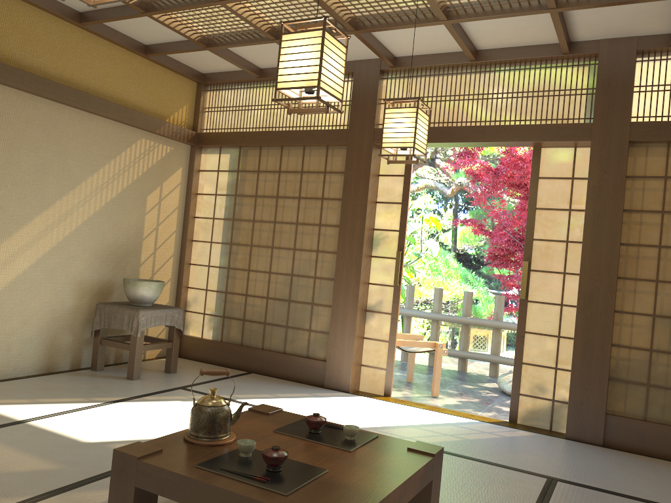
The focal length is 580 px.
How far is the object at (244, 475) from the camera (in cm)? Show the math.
Edge pixels: (221, 470), (270, 480)
Physical size: about 17.9 cm
Size in the image = sqrt((270 - 221)^2 + (480 - 470)^2) = 50 px
Depth = focal length * physical size / size in the image = 580 * 17.9 / 50 = 207.6 cm
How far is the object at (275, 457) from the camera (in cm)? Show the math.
Edge pixels: (262, 455), (288, 455)
Physical size: about 9.7 cm
Size in the image = 288 - 262 = 26 px
Depth = focal length * physical size / size in the image = 580 * 9.7 / 26 = 216.4 cm
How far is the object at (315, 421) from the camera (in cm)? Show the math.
Edge pixels: (304, 419), (326, 419)
Physical size: about 10.0 cm
Size in the image = 326 - 304 = 22 px
Depth = focal length * physical size / size in the image = 580 * 10.0 / 22 = 263.6 cm
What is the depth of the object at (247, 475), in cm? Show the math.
Edge pixels: (221, 468), (268, 481)
Physical size: about 17.9 cm
Size in the image = sqrt((268 - 221)^2 + (481 - 468)^2) = 49 px
Depth = focal length * physical size / size in the image = 580 * 17.9 / 49 = 211.9 cm
